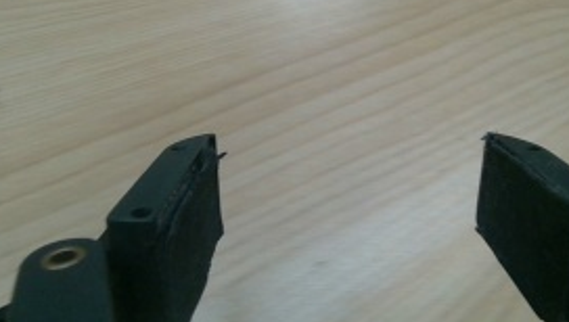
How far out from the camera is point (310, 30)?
0.210 metres

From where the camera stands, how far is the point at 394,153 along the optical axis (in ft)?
0.580

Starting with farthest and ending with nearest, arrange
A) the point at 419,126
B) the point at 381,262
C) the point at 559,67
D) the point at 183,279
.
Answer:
the point at 559,67 → the point at 419,126 → the point at 381,262 → the point at 183,279

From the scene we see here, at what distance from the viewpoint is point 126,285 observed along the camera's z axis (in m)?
0.072

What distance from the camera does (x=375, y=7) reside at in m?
0.220

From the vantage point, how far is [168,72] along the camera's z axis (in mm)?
194

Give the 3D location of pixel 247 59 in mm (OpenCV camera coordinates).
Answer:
(-16, -45, 199)

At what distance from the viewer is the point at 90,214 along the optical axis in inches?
6.28

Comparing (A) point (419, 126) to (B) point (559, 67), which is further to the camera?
(B) point (559, 67)

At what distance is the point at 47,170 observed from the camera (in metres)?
0.168

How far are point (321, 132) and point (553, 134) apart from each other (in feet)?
0.322

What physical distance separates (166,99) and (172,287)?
4.88 inches

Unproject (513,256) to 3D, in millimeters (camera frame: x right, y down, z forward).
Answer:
(45, 19, 88)

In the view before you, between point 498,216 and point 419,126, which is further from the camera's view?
point 419,126

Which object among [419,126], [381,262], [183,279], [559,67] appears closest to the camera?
[183,279]

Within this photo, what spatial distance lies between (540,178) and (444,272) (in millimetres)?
83

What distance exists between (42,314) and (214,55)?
0.155 m

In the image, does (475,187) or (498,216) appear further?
(475,187)

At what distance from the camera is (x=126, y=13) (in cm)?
21.1

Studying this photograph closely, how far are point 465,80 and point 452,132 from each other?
31 millimetres

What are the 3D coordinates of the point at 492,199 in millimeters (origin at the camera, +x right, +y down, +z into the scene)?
(44, 8, 95)

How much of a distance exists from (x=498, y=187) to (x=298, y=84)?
0.375 ft

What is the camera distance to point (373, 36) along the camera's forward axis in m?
0.210
